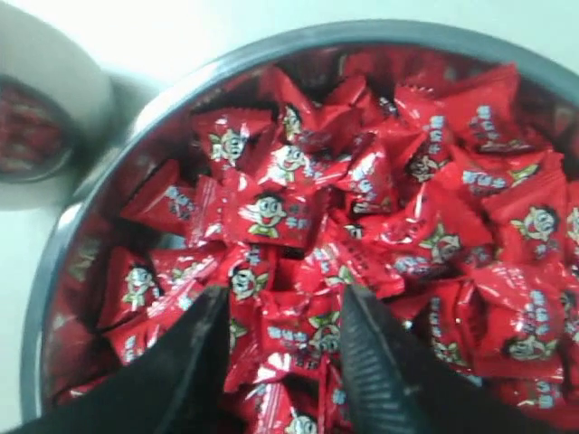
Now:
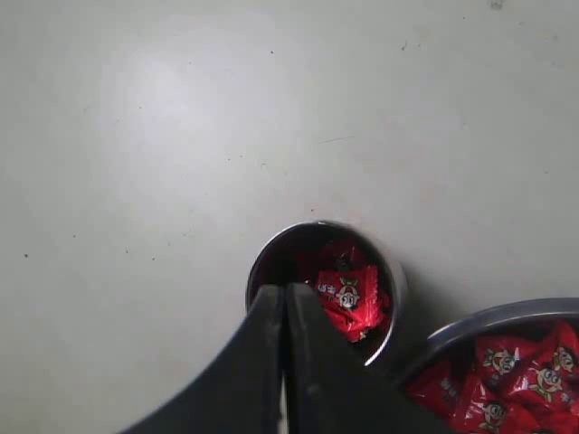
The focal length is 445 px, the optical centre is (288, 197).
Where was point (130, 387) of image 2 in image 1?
out of view
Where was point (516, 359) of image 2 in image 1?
[243, 137]
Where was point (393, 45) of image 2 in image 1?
out of view
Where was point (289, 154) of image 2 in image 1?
out of view
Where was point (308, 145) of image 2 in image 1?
out of view
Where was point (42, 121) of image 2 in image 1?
out of view
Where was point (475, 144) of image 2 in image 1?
out of view
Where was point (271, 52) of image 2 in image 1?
out of view
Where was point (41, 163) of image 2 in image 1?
out of view
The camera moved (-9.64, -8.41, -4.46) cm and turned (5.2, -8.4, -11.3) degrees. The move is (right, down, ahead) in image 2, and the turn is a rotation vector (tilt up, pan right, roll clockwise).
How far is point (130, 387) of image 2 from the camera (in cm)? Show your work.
Match in image 1: out of view, so can't triangulate
Depth ~ 28.4 cm
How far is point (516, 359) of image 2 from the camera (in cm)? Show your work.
Match in image 1: (243, 137)
Lens distortion: small
Without the rotation = (243, 137) rotated by (-5.2, 8.4, 11.3) degrees = (317, 176)
Shift in x = 317 - 516 = -199 px
Pixels from centre = 317 - 288 = 29 px
Depth = (focal length * move right - pixels from centre * move ahead) / shift = (445 * (-9.64) - 29 * (-4.46)) / (-199) = (-4289.8 - (-129.34)) / (-199) = -4160.46 / (-199) = 20.9 cm
